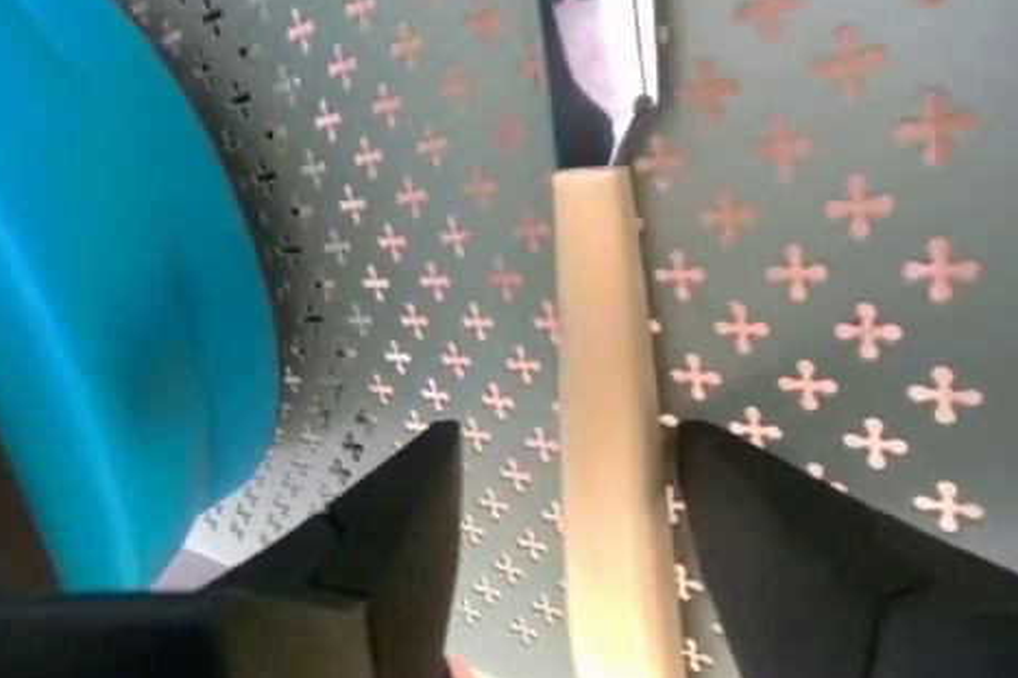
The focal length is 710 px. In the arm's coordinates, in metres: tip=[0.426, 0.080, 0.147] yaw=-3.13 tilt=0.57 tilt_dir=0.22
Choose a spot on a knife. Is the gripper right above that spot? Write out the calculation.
Knife: pixel (607, 360)
Where the gripper would land: (573, 440)
Error right in the image ≈ 0.007 m
Error up in the image ≈ 0.019 m
Image right, in the arm's axes = (cos(yaw), sin(yaw)) = (cos(-3.13), sin(-3.13)) = (-1.000, -0.012)
Image up, in the arm's axes = (-sin(yaw), cos(yaw)) = (0.012, -1.000)
Move = error right · image right + error up · image up = 0.007 · (-1.000, -0.012) + 0.019 · (0.012, -1.000) = (-0.007, -0.019) m
Target = tip + move = (0.426, 0.080) + (-0.007, -0.019) = (0.419, 0.061) m
Distance to move = √((-0.007)² + (-0.019)²) = 0.02025 m
Lined up (within 0.02 m)? 0.02025 ≥ 0.02, so no
